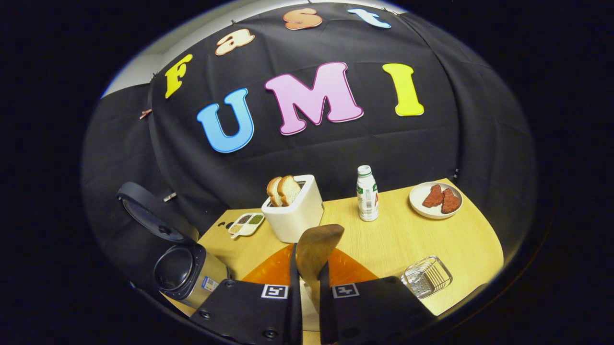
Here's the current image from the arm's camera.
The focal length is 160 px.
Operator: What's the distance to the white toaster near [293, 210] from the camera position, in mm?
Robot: Approx. 389 millimetres.
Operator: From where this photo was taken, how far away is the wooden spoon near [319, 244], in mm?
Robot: Approx. 91 millimetres.
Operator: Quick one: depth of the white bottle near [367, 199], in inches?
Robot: Approx. 16.5 inches.
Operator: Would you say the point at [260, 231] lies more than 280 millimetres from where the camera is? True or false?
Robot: True.
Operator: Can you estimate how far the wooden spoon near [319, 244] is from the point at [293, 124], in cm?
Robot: Approx. 59.9 centimetres.
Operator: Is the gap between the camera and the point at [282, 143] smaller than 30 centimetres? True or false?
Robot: False.
